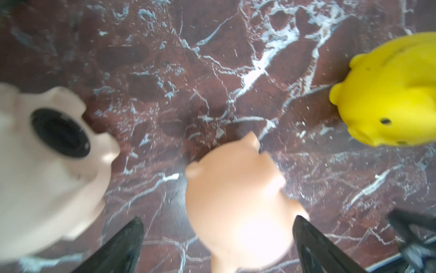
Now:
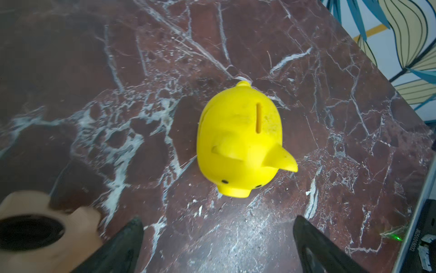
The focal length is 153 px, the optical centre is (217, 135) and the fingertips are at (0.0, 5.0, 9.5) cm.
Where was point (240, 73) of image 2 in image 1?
[412, 26]
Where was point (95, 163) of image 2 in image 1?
[252, 32]
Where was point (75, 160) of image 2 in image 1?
[239, 16]
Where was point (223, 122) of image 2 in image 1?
out of view
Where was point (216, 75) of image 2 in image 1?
[392, 13]
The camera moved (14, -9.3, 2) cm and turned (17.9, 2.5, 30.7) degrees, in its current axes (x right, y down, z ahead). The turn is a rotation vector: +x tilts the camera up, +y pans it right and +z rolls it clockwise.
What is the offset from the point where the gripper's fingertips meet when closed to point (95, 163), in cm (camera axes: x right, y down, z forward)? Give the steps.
Match in image 1: (252, 32)
Lens distortion: small
Corrected for the turn = (252, 32) rotated by (-17.9, -2.5, -30.7) degrees = (203, 88)
Disparity in x = 203 - 95 = 108 px
Pixels from centre = 203 - 217 = -14 px
Depth = (focal length · move right - pixels from centre · move ahead) / disparity = (153 · 14 - (-14) · 2) / 108 = (2142 - (-28)) / 108 = 2170 / 108 = 20.1 cm
Right of the camera ≈ -16.1 cm
Down from the camera ≈ 3.4 cm
Offset = (right, down, depth) - fingertips = (-16.1, 3.4, 20.1) - (0.0, 5.0, 9.5) = (-16.1, -1.6, 10.6) cm
Between the fingers? no
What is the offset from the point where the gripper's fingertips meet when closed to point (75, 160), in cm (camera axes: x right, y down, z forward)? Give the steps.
Match in image 1: (239, 16)
Lens distortion: small
Corrected for the turn = (239, 16) rotated by (-17.9, -2.5, -30.7) degrees = (187, 83)
Disparity in x = 187 - 75 = 112 px
Pixels from centre = 187 - 217 = -30 px
Depth = (focal length · move right - pixels from centre · move ahead) / disparity = (153 · 14 - (-30) · 2) / 112 = (2142 - (-60)) / 112 = 2202 / 112 = 19.7 cm
Right of the camera ≈ -18.3 cm
Down from the camera ≈ 3.0 cm
Offset = (right, down, depth) - fingertips = (-18.3, 3.0, 19.7) - (0.0, 5.0, 9.5) = (-18.3, -2.0, 10.2) cm
Between the fingers? no
